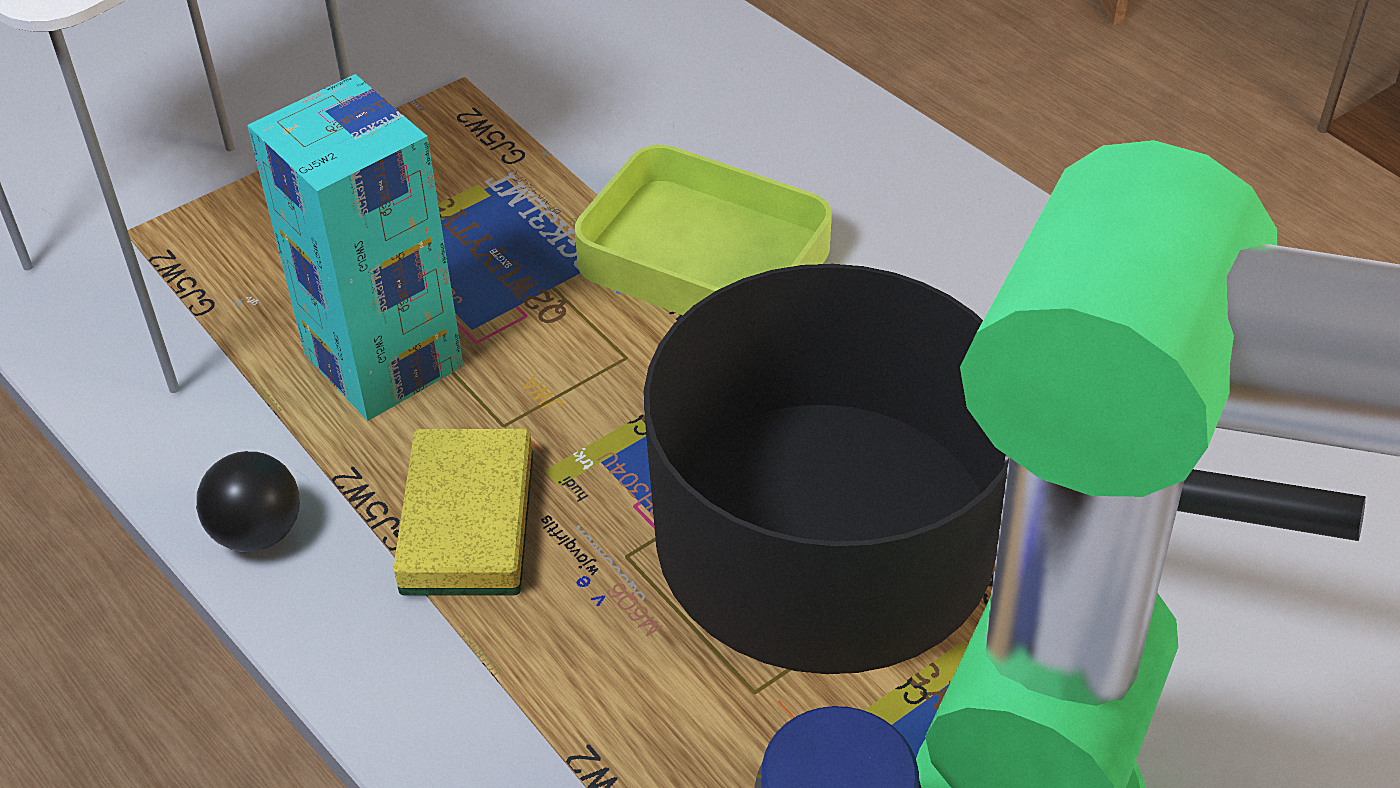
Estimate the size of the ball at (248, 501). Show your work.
Real span ≈ 5.5 cm
Opposite edges: (196, 501), (299, 501)
Apparent span = 299 − 196 = 103 px
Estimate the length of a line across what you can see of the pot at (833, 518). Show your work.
Real span ≈ 22.8 cm
Opposite edges: (811, 264), (847, 672)
Apparent span = √((847 − 811)² + (672 − 264)²) = 410 px
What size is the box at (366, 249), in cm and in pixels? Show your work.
Real span ≈ 19.6 cm
Opposite edges: (326, 88), (404, 399)
Apparent span = √((404 − 326)² + (399 − 88)²) = 321 px
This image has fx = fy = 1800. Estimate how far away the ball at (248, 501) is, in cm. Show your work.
Depth = focal length × real span ÷ apparent span = 1800 × 5.5 ÷ 103 = 96.1 cm
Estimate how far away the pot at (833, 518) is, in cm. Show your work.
Depth = focal length × real span ÷ apparent span = 1800 × 22.8 ÷ 410 = 100.1 cm
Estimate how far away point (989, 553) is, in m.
0.95
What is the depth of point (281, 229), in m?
1.03
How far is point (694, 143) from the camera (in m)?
1.26
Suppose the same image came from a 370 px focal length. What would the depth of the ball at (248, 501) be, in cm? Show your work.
Depth = focal length × real span ÷ apparent span = 370 × 5.5 ÷ 103 = 19.8 cm
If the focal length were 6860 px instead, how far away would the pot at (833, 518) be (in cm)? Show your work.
Depth = focal length × real span ÷ apparent span = 6860 × 22.8 ÷ 410 = 381.5 cm
